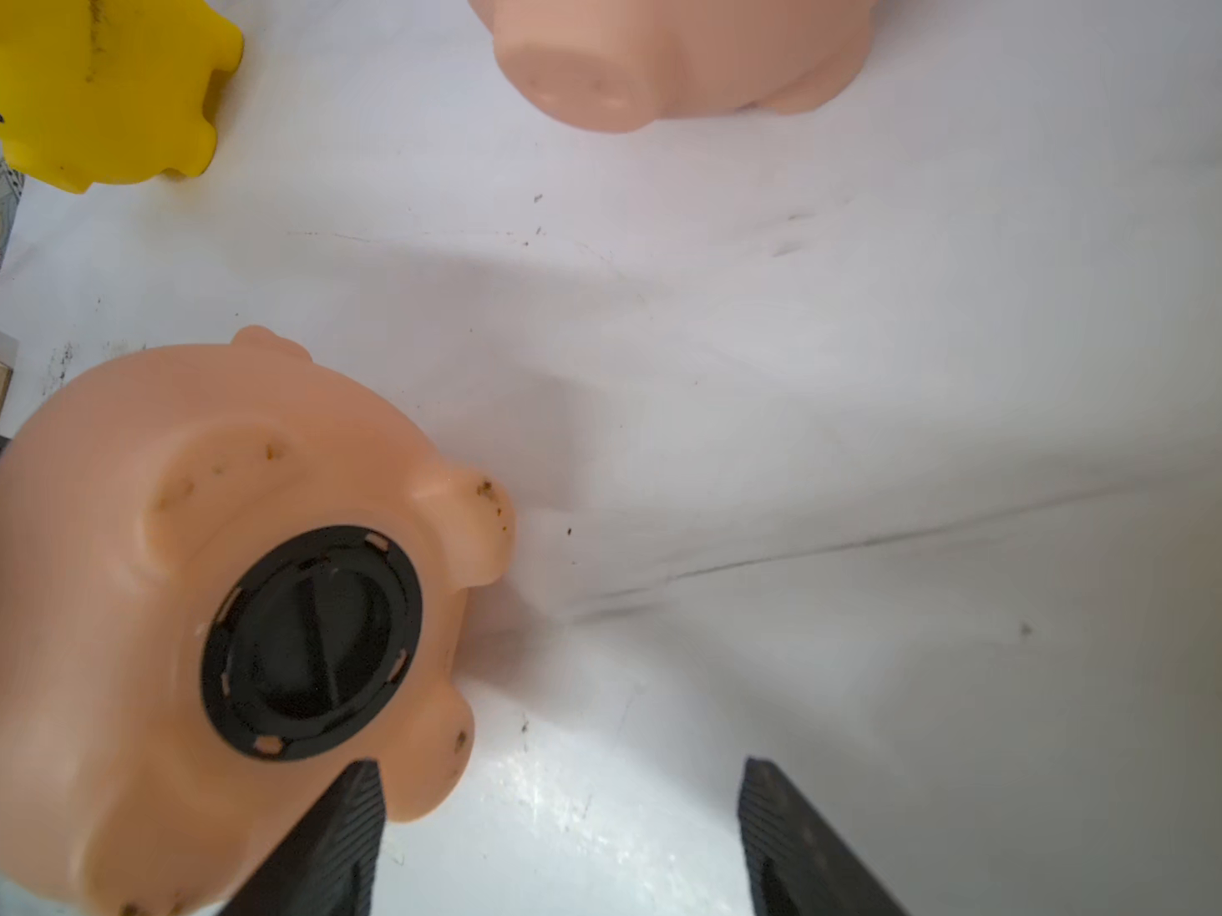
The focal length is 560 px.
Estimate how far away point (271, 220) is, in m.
0.244
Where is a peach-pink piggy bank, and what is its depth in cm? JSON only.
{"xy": [615, 64], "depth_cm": 9.9}
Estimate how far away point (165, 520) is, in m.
0.089
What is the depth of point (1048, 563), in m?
0.102
